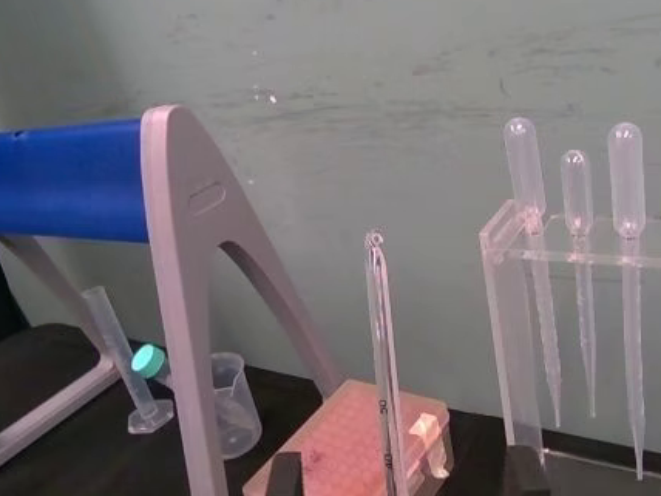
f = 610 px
[request] So how far is the point at (x=468, y=20) from the point at (x=427, y=178) in inches?
[reply] 7.1 inches.
[request] distance camera the point at (x=427, y=178)
Measure in inches.
[reply] 27.3 inches.
[request] Let me check the distance from the point at (x=544, y=79) to the point at (x=352, y=442). Measure in inches.
[reply] 15.3 inches.
[request] is the point at (x=6, y=79) more distant from the lens than the point at (x=544, y=79)
[reply] Yes.
[request] Check which of the point at (x=468, y=20) and the point at (x=169, y=314) is farther from the camera.
[reply] The point at (x=468, y=20).
[request] depth of the point at (x=352, y=442)
Measure in inches.
[reply] 15.0 inches.
[request] Depth reading at the point at (x=457, y=385) in inches?
[reply] 31.9 inches.
